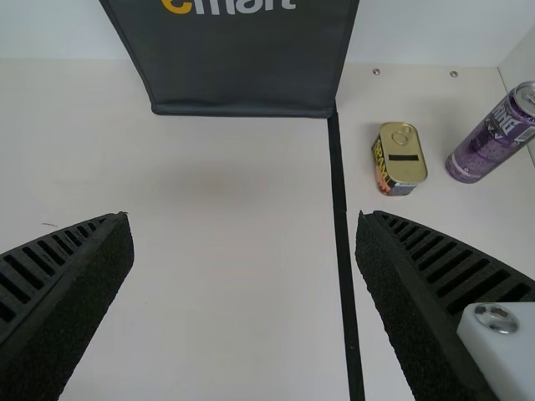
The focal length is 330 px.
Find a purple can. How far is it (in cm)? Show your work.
Position in the image: (493, 138)
Edges: (483, 119), (517, 151)
Size in pixels = √((517 − 483)² + (151 − 119)²) = 47 px
Real size ≈ 5.7 cm
Distance = focal length × real size / size in pixels = 330 × 5.7 / 47 = 40.0 cm
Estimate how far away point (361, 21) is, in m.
0.53
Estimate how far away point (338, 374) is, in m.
0.38
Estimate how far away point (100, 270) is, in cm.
9.1
